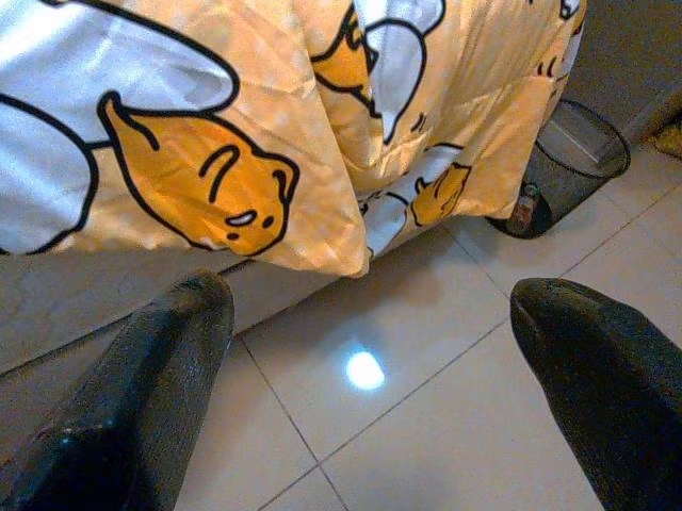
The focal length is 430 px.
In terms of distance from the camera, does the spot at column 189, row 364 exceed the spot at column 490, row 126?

no

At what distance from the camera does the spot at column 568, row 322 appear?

Around 8.0 centimeters.

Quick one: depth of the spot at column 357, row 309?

That's 86.1 centimeters.

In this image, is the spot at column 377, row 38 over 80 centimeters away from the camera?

no

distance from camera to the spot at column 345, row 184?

36.7 centimeters.

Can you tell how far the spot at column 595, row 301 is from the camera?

8.0 centimeters from the camera.

